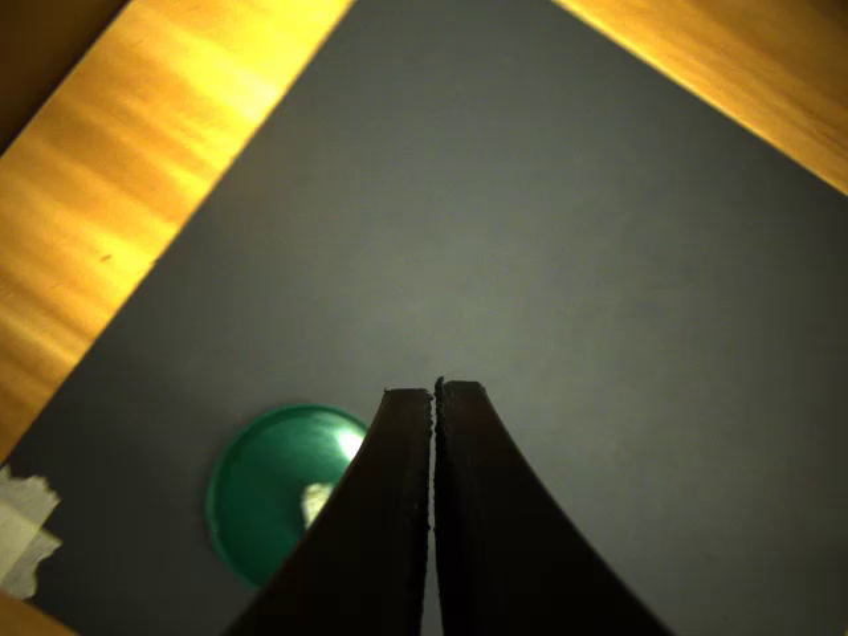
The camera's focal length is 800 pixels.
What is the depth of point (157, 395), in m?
0.31
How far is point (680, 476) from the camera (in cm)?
31.9
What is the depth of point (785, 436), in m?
0.33
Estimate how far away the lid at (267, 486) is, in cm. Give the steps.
Actual size: about 6.5 cm
Endpoints: (220, 556), (322, 406)
Size in pixels = sqrt((322 - 220)^2 + (556 - 406)^2) = 181 px
Distance from the camera = focal length * actual size / size in pixels = 800 * 6.5 / 181 = 28.7 cm
